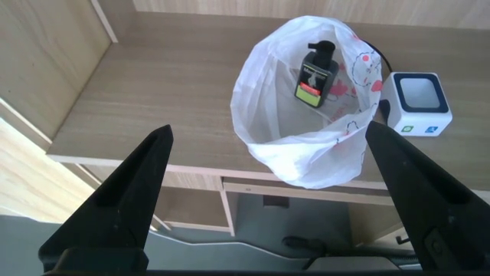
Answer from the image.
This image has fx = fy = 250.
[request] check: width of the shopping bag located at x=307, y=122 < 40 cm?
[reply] yes
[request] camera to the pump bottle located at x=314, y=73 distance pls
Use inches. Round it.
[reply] 18
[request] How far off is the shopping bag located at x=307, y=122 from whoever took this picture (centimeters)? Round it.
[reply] 49
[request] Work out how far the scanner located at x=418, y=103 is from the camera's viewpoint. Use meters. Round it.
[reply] 0.45
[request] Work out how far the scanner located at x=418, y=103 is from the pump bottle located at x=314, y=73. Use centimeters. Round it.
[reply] 19
